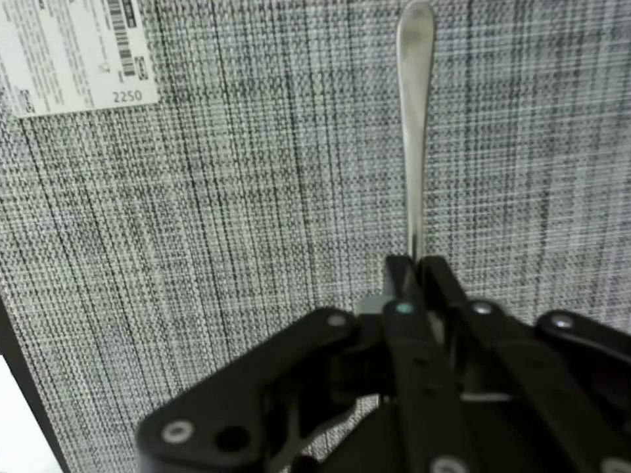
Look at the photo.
Checking: how far is the fork at pixel (415, 131) from my camera right now?
A) 0.104 m
B) 0.147 m
-> B) 0.147 m
How much larger is the depth of the point at (231, 307) than that of the point at (199, 402)?
A) 0.285 m
B) 0.074 m
C) 0.558 m
D) 0.145 m
-> D) 0.145 m
What is the depth value of the point at (445, 212)?
A) 0.364 m
B) 0.220 m
-> B) 0.220 m
How much is the distance from the point at (199, 402) to the fork at pixel (415, 131)?
A) 0.099 m
B) 0.062 m
-> A) 0.099 m
How far is the point at (273, 211) from where the picture was taken?
A) 0.103 m
B) 0.218 m
C) 0.463 m
-> B) 0.218 m
Which lies at a shorter distance from the camera: the point at (299, 33) or the point at (444, 301)?
A) the point at (299, 33)
B) the point at (444, 301)
-> B) the point at (444, 301)
How far back from the lens is the point at (209, 157)?
A) 0.371 m
B) 0.208 m
-> B) 0.208 m
